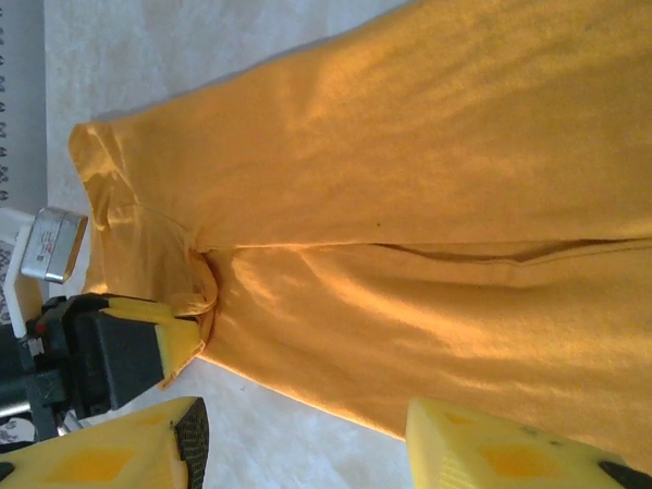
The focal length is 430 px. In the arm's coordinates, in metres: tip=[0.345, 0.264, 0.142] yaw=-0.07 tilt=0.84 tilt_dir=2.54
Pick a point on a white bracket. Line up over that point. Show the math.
White bracket: pixel (21, 285)
Going straight down, the gripper lands at: (508, 324)
Error right in the picture ≈ -0.228 m
Error up in the picture ≈ 0.010 m
Picture right, in the arm's axes = (cos(yaw), sin(yaw)) = (cos(-0.07), sin(-0.07)) = (0.998, -0.070)
Picture up, in the arm's axes = (-sin(yaw), cos(yaw)) = (0.070, 0.998)
Move = error right × picture right + error up × picture up = -0.228 × (0.998, -0.070) + 0.010 × (0.070, 0.998) = (-0.227, 0.026) m
New position = tip + move = (0.345, 0.264) + (-0.227, 0.026) = (0.118, 0.290) m
Distance to move = √((-0.227)² + 0.026²) = 0.228 m
Lined up already (within 0.02 m)? 0.228 ≥ 0.02, so no
